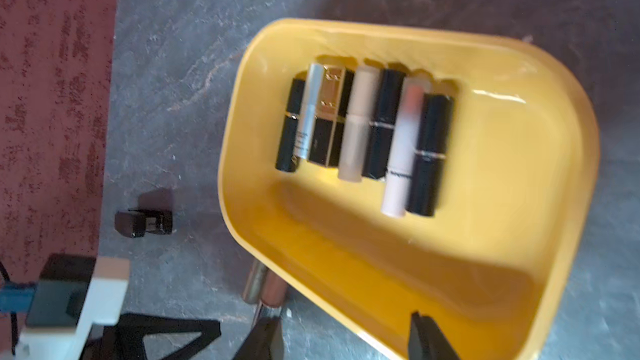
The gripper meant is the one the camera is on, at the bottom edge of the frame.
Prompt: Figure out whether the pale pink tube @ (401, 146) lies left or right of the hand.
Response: right

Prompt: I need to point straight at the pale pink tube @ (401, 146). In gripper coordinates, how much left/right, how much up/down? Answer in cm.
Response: right by 4.1 centimeters and down by 2.1 centimeters

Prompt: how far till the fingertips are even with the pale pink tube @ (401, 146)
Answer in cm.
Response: approximately 15.1 centimeters

